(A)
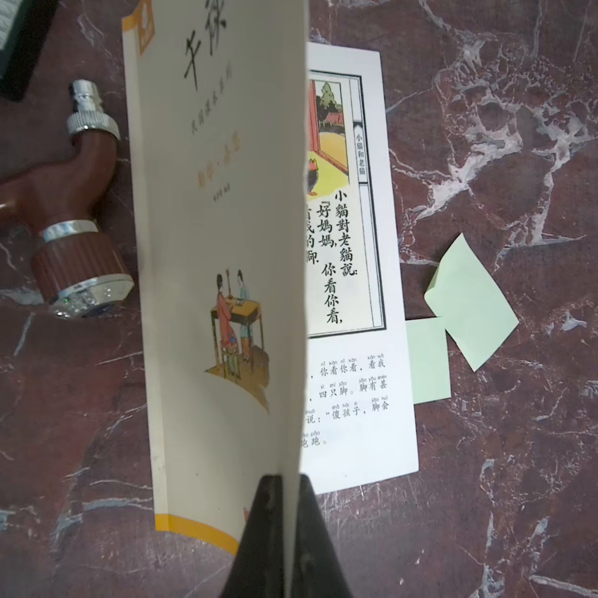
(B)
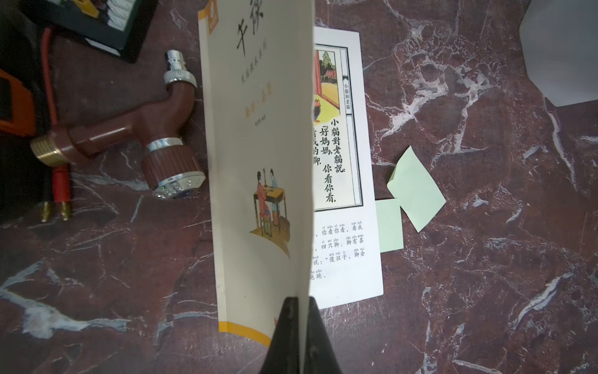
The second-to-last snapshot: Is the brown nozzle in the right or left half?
Left

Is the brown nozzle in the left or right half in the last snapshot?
Left

